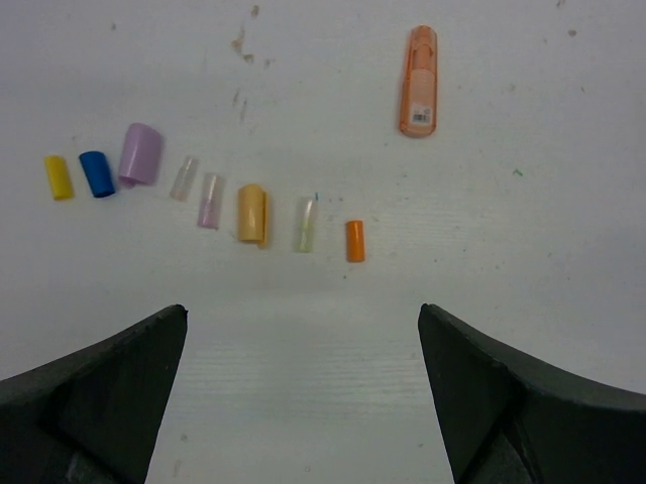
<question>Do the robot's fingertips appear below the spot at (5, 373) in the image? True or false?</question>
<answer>False.</answer>
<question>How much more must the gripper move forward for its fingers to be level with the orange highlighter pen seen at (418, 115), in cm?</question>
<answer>Around 18.5 centimetres.</answer>
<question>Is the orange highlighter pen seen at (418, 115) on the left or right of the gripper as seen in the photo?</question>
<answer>Right.</answer>
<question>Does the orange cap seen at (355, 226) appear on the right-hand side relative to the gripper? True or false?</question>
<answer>True.</answer>
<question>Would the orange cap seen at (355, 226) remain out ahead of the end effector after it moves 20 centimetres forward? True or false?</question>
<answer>False.</answer>
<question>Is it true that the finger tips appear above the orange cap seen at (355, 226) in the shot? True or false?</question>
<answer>False.</answer>
